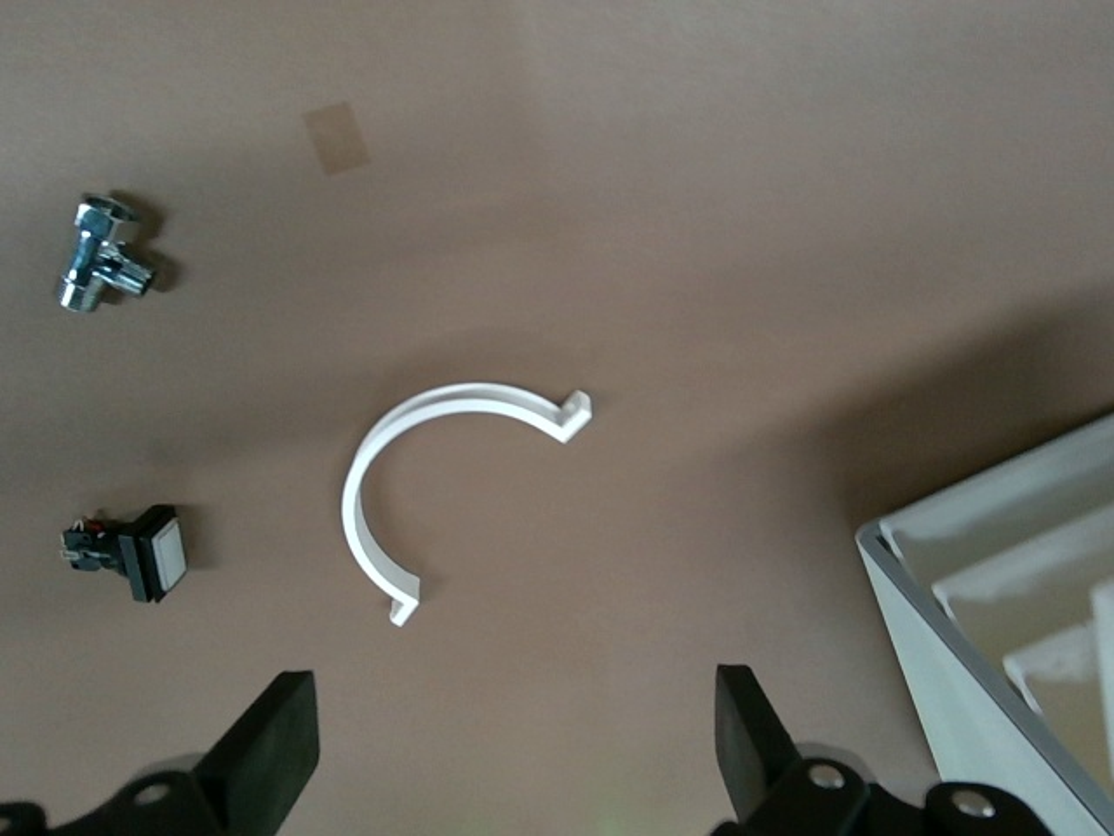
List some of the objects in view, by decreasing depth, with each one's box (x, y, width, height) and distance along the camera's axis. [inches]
1. white compartment box: [856, 416, 258, 420]; 16.1 in
2. white curved plastic part: [341, 383, 251, 244]; 15.7 in
3. chrome metal pipe fitting: [57, 195, 98, 117]; 13.0 in

